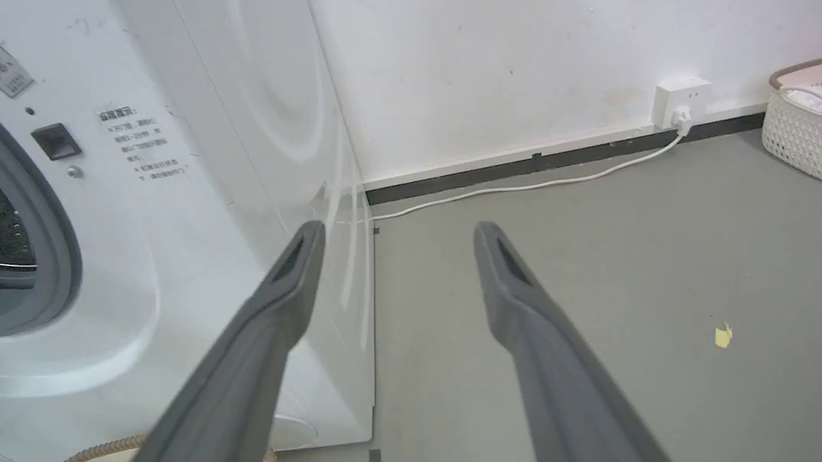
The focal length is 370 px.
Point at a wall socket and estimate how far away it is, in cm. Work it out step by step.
Position in the image: (683, 94)
Endpoints: (654, 102), (707, 102)
Size in the image = 707 - 654 = 53 px
Actual size ≈ 10.9 cm
Depth = focal length * actual size / size in the image = 370 * 10.9 / 53 = 76.1 cm
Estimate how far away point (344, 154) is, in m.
0.672
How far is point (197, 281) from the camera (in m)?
0.283
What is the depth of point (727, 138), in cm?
81.5
